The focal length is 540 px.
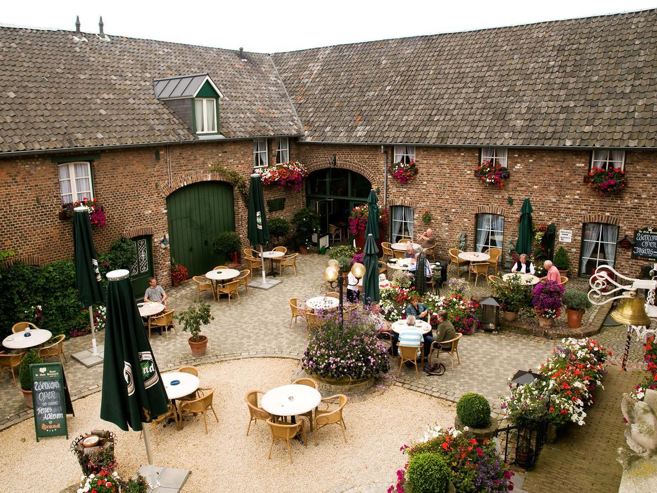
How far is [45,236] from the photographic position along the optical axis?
550 inches

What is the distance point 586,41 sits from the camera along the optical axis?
17.8 m

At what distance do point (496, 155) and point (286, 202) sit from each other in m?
8.25

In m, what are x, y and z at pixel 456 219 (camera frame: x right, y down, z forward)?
(4.49, -0.95, 19.03)

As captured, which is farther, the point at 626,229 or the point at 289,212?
the point at 289,212

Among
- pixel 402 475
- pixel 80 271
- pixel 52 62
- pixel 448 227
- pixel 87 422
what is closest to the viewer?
pixel 402 475

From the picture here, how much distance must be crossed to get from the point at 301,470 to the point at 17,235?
9491 millimetres

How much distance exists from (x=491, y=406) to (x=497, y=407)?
0.12 m

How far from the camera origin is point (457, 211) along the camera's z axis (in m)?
18.9

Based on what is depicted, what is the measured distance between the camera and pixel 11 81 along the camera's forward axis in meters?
14.4

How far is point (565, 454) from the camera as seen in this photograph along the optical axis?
8.66m

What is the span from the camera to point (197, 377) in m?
10.6

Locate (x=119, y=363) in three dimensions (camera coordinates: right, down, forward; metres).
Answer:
(-2.94, 1.65, 7.62)

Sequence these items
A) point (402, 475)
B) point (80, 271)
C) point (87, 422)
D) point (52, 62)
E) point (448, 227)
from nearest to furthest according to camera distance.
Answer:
point (402, 475) < point (87, 422) < point (80, 271) < point (52, 62) < point (448, 227)

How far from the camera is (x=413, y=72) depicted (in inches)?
820

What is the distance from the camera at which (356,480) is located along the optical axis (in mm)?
8375

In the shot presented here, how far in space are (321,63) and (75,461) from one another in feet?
62.7

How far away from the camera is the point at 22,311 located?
1324 cm

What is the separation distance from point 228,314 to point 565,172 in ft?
36.4

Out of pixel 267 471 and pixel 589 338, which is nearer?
pixel 267 471

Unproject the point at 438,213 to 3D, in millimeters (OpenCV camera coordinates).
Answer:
(3952, -1168, 19388)

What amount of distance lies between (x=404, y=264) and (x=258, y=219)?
484 cm

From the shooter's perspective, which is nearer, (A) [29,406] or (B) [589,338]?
(A) [29,406]
